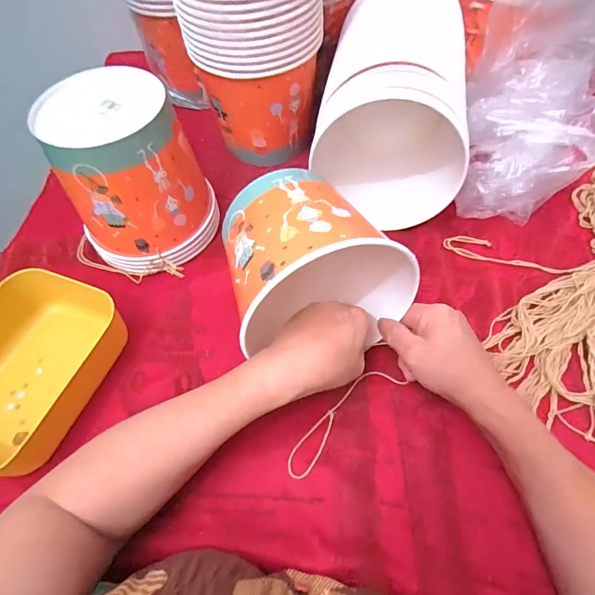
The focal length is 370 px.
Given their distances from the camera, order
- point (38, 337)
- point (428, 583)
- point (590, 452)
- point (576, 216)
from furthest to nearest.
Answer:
point (576, 216), point (38, 337), point (590, 452), point (428, 583)

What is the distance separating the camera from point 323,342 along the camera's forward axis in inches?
11.84

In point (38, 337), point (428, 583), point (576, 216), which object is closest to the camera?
point (428, 583)

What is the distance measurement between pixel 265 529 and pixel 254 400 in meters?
0.120

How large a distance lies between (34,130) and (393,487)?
1.540ft

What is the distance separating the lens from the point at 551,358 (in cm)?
37.6

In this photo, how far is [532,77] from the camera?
453mm

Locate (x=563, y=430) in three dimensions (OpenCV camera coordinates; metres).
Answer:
(0.250, 0.125, 0.342)

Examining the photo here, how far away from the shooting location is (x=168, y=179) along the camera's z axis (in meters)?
0.396

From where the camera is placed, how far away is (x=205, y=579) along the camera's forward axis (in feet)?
0.743

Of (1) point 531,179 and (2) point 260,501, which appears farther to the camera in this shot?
(1) point 531,179

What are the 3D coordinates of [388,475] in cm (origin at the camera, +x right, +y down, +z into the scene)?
(8.2, 16.2, 32.4)

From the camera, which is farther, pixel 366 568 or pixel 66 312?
pixel 66 312

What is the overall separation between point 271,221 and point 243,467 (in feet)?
0.713

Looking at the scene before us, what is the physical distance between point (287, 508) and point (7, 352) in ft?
1.113

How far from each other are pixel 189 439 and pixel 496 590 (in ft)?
0.875

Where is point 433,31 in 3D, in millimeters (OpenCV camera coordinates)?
(169, -328, 498)

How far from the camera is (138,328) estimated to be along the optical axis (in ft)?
1.343

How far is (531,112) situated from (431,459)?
391 millimetres

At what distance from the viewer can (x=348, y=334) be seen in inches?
12.14

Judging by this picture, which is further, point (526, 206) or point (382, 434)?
point (526, 206)

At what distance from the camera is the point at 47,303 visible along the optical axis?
412 millimetres

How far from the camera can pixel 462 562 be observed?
0.938ft
